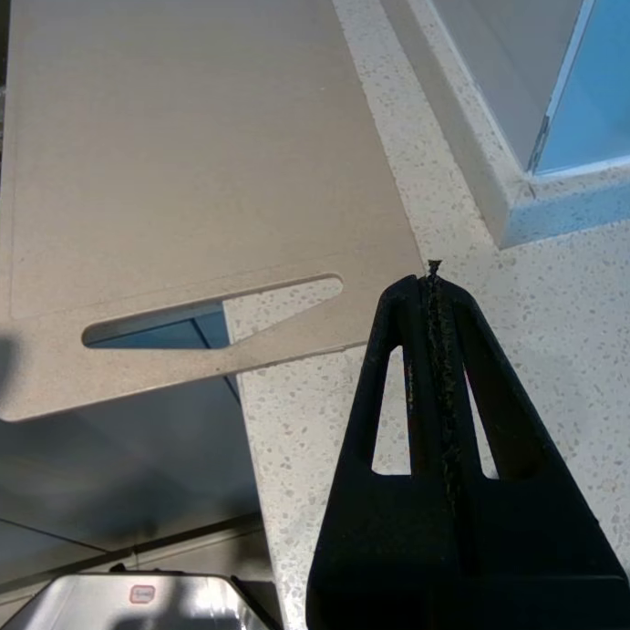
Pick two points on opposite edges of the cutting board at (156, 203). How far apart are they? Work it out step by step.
True size ~ 26.4 cm
Edge pixels: (0, 203), (401, 203)
Apparent size = 401 - 0 = 401 px
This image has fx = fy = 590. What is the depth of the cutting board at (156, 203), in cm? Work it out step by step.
Depth = focal length * true size / apparent size = 590 * 26.4 / 401 = 38.8 cm
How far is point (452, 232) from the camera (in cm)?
37.3
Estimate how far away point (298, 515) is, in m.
0.296
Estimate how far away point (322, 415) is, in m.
0.319
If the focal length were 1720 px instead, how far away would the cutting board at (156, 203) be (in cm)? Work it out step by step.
Depth = focal length * true size / apparent size = 1720 * 26.4 / 401 = 113.2 cm
